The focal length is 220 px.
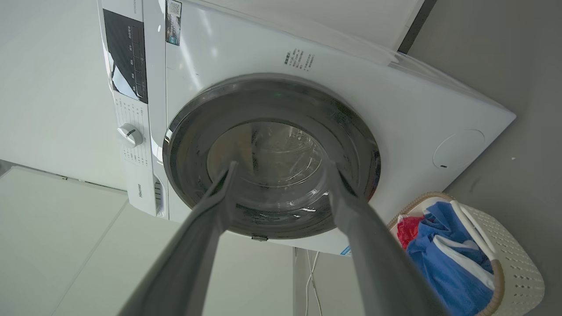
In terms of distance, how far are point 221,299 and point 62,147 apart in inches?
53.61

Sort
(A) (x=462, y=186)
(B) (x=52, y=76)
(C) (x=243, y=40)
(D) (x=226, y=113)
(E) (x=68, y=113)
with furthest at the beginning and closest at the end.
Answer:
(E) (x=68, y=113) > (B) (x=52, y=76) > (A) (x=462, y=186) > (D) (x=226, y=113) > (C) (x=243, y=40)

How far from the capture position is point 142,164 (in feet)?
1.809

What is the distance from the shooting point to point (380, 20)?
83.0 cm

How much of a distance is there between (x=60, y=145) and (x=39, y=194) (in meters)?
0.410

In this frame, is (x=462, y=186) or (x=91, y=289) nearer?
(x=462, y=186)

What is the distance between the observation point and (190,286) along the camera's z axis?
2.40 inches

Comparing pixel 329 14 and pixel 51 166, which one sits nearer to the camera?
pixel 329 14

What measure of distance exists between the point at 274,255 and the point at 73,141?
57.00 inches

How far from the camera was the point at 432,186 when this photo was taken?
54.4cm

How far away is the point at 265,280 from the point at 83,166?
4.652 ft

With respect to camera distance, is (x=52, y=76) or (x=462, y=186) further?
(x=52, y=76)

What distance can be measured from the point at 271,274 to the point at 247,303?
21.0cm

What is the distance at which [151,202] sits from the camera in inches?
24.63

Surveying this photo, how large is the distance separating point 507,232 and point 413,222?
0.538 feet

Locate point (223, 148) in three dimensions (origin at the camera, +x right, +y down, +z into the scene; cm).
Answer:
(-13.0, -1.7, 50.8)

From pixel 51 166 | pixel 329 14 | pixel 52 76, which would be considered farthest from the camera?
pixel 51 166

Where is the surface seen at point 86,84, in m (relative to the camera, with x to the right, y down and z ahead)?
(-0.966, -0.360, 1.054)

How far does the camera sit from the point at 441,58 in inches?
27.92

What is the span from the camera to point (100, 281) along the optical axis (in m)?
1.105

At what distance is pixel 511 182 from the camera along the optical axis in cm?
43.4

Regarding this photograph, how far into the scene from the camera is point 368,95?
15.99 inches

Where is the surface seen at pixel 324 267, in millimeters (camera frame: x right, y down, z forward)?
(247, 620, 1189)
